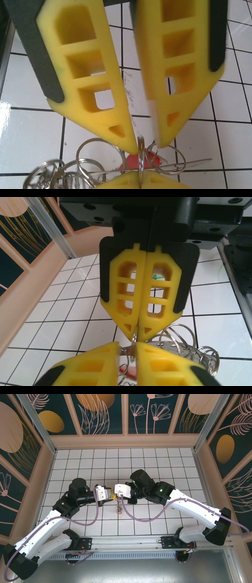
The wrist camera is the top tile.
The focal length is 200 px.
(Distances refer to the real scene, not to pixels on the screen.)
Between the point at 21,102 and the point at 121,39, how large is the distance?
0.229 m

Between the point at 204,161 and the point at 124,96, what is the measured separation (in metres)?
0.359

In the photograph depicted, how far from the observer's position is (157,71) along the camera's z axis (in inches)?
2.65

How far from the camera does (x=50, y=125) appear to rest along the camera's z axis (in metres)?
0.327

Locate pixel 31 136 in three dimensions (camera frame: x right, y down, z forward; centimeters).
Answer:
(-14.5, 6.5, 31.3)

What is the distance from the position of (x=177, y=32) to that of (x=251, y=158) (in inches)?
17.46

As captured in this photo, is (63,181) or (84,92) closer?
(84,92)

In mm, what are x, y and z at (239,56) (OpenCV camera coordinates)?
(294, -98, 516)

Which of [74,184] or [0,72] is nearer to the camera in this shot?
[74,184]

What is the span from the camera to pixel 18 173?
28.9 cm

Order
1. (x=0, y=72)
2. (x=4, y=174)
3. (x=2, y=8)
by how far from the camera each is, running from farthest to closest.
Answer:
(x=2, y=8) → (x=0, y=72) → (x=4, y=174)

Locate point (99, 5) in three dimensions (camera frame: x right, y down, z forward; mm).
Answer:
(-7, -25, 60)

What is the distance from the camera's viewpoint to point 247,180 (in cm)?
37.7

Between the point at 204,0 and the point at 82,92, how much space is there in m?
0.048

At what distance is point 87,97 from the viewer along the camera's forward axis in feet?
0.252

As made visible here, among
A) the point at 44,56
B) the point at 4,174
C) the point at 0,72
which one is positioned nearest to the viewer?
the point at 44,56

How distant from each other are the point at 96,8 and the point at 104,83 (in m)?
0.022

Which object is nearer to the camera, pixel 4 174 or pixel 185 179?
pixel 4 174

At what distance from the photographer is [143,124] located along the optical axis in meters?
0.370

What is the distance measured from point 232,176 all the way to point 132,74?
0.916 ft

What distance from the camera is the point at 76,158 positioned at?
0.995ft

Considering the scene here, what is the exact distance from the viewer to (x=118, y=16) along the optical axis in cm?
46.0

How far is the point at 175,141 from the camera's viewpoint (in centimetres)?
37.2
